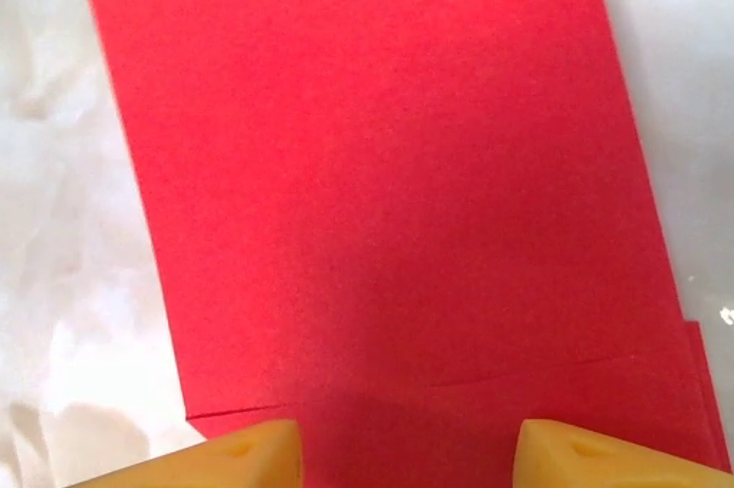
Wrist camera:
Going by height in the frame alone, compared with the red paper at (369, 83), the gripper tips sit lower.
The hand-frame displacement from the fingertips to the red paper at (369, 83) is 8 millimetres to the left, 53 millimetres up and 32 millimetres forward.
